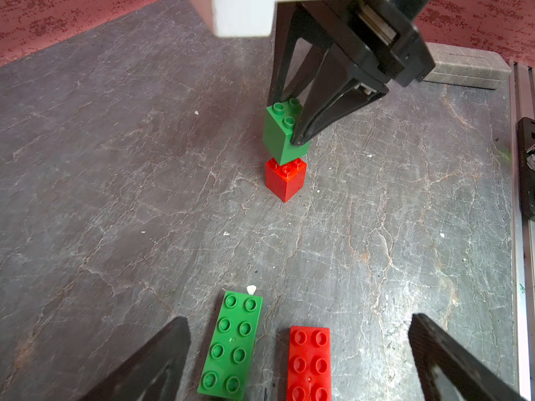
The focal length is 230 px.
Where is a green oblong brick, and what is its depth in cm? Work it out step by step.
Position in the image: (231, 347)
Edge pixels: (211, 340), (252, 350)
Apparent size = sqrt((252 - 211)**2 + (350 - 340)**2) = 42 px
Physical size ~ 3.2 cm
Depth = focal length * physical size / apparent size = 230 * 3.2 / 42 = 17.5 cm
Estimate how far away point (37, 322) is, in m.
0.18
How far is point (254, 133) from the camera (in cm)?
30.7
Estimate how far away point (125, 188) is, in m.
0.25
